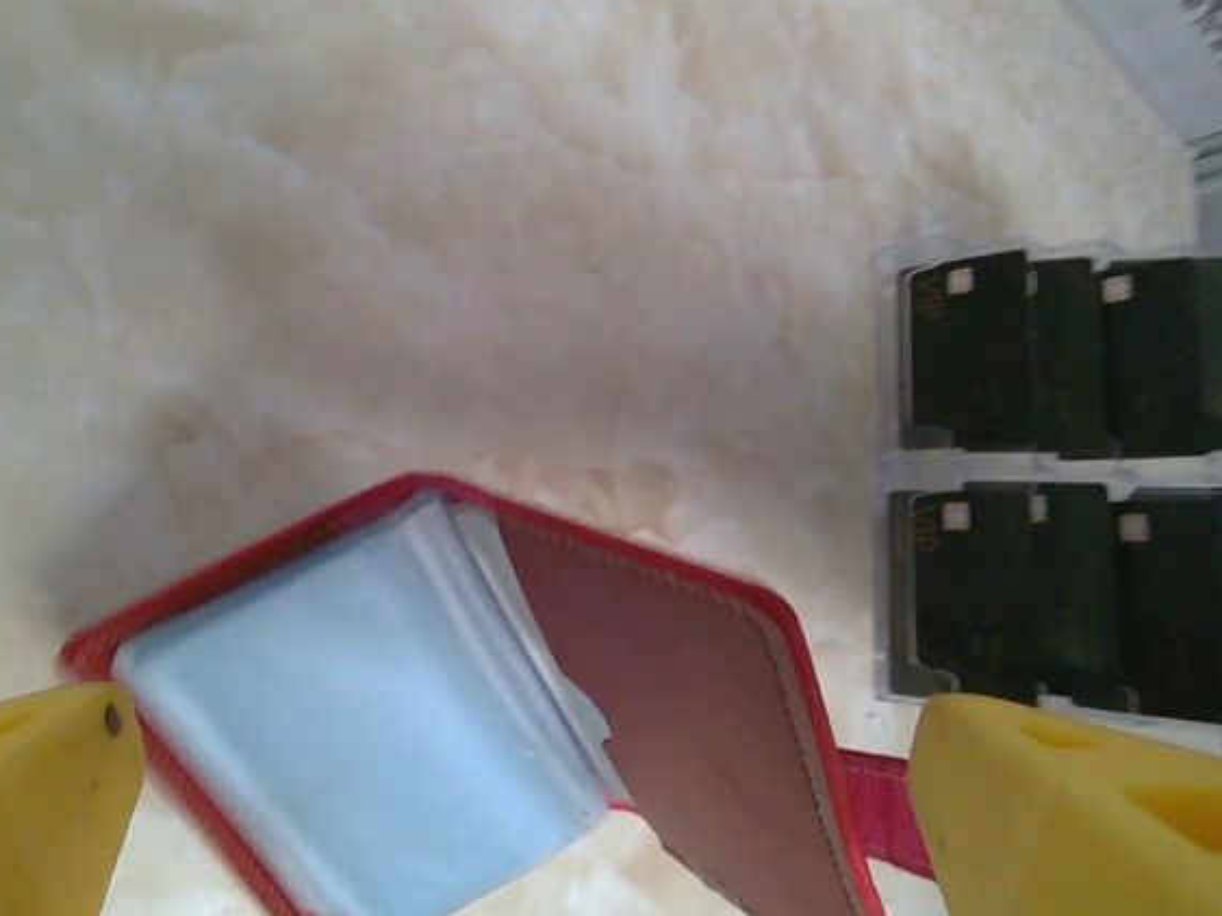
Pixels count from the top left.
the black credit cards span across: 1.1 inches
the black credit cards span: 3.3 inches
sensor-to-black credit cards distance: 14.0 inches
